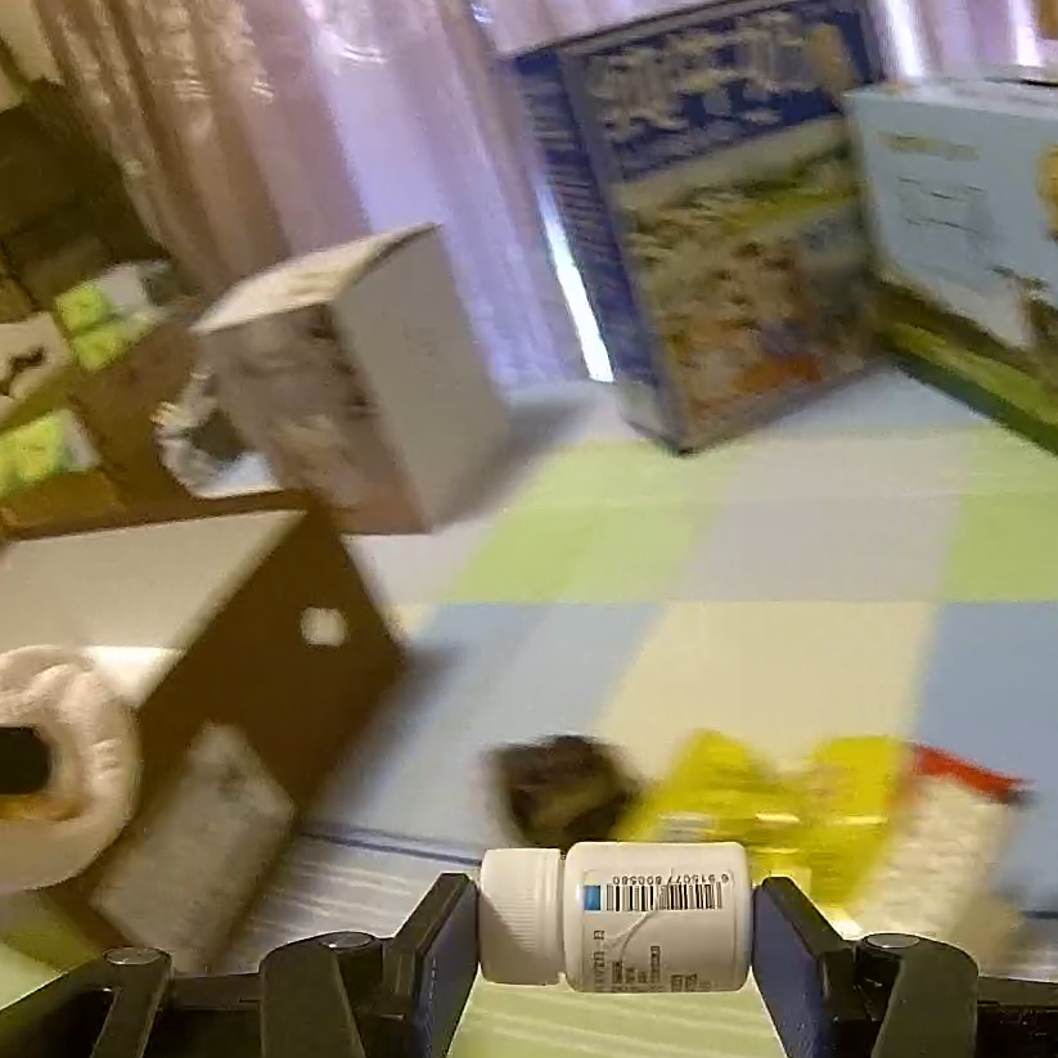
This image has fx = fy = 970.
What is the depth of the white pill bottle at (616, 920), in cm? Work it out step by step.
Physical size ≈ 2.1 cm
Edge pixels: (616, 842), (616, 995)
Size in the image = 995 - 842 = 153 px
Distance = focal length · physical size / size in the image = 970 · 2.1 / 153 = 13.3 cm
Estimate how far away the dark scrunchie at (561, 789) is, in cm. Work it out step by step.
Physical size ≈ 5.5 cm
Edge pixels: (501, 806), (633, 773)
Size in the image = √((633 - 501)² + (806 - 773)²) = 136 px
Distance = focal length · physical size / size in the image = 970 · 5.5 / 136 = 39.2 cm
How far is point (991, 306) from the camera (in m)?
0.493
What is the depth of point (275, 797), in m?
0.437
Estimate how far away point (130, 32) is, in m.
1.482
